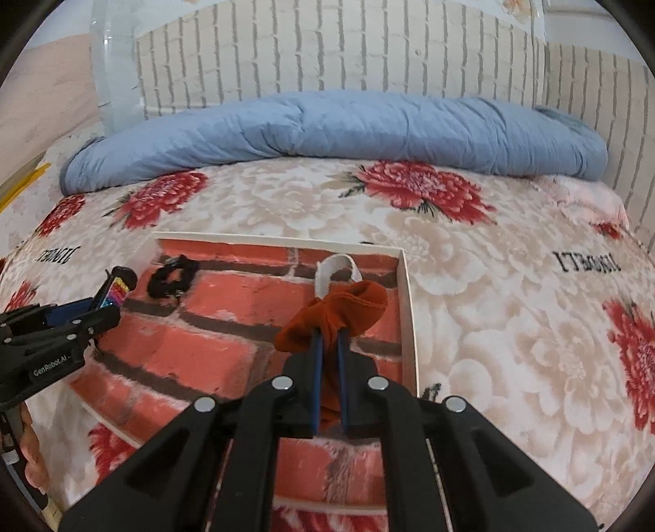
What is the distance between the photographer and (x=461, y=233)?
322 mm

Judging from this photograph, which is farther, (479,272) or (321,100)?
(321,100)

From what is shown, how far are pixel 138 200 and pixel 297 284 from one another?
0.489 metres

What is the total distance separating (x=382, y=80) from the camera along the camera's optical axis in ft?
2.437

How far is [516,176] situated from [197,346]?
792mm

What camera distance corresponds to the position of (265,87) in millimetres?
771

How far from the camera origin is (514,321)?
20.7 centimetres

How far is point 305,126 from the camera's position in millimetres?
512

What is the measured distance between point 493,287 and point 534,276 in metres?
0.094

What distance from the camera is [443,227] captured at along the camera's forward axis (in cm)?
32.4

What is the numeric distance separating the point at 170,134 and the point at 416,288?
718mm

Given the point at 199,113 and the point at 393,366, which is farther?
the point at 199,113

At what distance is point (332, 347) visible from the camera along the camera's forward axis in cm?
10.4

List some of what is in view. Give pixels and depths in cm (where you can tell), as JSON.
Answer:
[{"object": "rust-orange scrunchie", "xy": [334, 313], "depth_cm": 10.9}, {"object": "white brick-pattern wall", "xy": [369, 49]}, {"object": "cream bedspread", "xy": [491, 327], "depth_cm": 20.7}]

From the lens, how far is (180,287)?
0.800 feet

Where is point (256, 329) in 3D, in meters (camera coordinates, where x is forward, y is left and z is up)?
(0.223, 0.066, -0.056)

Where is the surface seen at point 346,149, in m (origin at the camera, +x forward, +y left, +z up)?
(0.530, -0.041, 0.270)

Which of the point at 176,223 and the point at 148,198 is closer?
the point at 176,223
